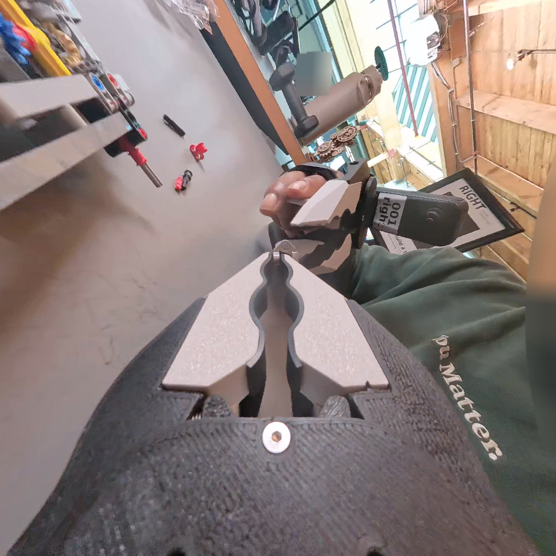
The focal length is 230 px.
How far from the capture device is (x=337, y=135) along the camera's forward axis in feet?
1.98

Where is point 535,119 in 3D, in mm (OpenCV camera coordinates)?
(3302, -2041, 2997)

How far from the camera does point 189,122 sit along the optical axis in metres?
0.27

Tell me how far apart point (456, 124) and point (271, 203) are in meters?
6.08

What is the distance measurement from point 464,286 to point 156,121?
0.40 meters

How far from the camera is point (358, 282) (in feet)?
1.42

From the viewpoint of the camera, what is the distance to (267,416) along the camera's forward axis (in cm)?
18.5

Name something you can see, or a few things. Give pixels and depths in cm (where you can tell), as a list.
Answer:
- black pin (174, 124): 22.5 cm
- small grey lego connector (283, 247)

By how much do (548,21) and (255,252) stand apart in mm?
4724

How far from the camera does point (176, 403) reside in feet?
0.20

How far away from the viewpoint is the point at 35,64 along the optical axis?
3.56 inches

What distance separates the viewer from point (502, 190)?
4039mm

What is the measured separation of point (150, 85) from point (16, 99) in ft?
0.68

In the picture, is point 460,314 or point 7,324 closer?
point 7,324

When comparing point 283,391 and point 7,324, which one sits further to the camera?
point 283,391

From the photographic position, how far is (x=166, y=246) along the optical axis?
162 millimetres

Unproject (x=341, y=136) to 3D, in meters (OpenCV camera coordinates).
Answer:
(0.163, -0.363, 0.599)

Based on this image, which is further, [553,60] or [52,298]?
[553,60]
